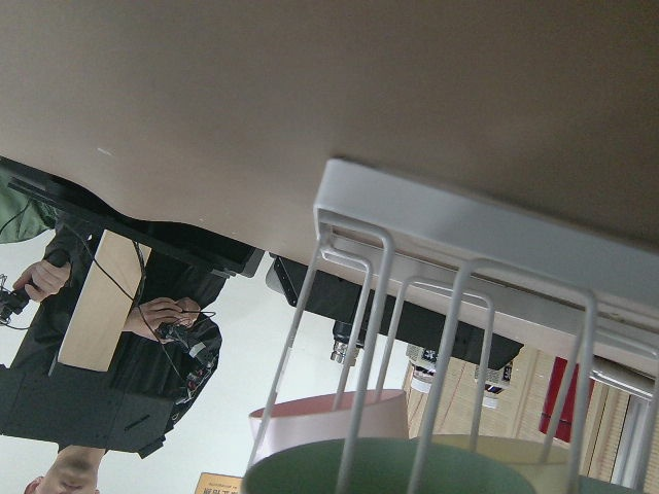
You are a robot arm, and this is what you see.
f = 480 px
[request] Which of the spot at <91, 177> and the spot at <474, 108> is the camera farther from?
A. the spot at <474, 108>
B. the spot at <91, 177>
[reply] B. the spot at <91, 177>
[request] I'm trying to tell which is farther from the camera, the spot at <367, 32> or the spot at <483, 222>.
A. the spot at <367, 32>
B. the spot at <483, 222>
[reply] B. the spot at <483, 222>
[request] How far is the spot at <505, 309> beyond the spot at <39, 58> as seen from the camera?
A. 0.061 m
B. 0.087 m
C. 0.043 m
D. 0.124 m
[reply] D. 0.124 m
[request] Tell me how far into the scene the spot at <36, 107> sits, measured from the camera.
A. 0.281 m
B. 0.694 m
C. 0.179 m
D. 0.442 m
[reply] C. 0.179 m
[request] I want to know how far the spot at <483, 222> is from the spot at <367, 32>.
A. 0.070 m
B. 0.043 m
[reply] A. 0.070 m
